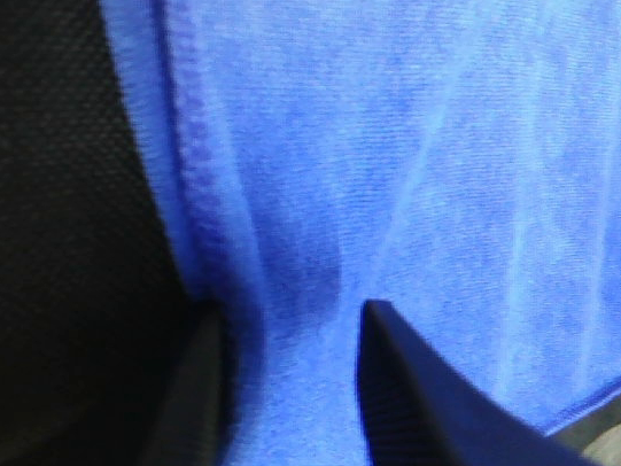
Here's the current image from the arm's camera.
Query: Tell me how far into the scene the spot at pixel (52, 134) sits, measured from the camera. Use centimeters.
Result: 8.9 cm or so.
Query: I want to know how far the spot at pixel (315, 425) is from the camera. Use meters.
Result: It's roughly 0.149 m from the lens.
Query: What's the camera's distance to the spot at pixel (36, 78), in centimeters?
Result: Somewhere near 8.6 cm.
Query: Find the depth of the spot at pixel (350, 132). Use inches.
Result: Its depth is about 5.2 in.
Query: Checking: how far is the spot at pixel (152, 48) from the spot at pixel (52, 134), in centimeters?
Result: About 2.3 cm apart.
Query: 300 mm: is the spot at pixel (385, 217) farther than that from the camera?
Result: No.
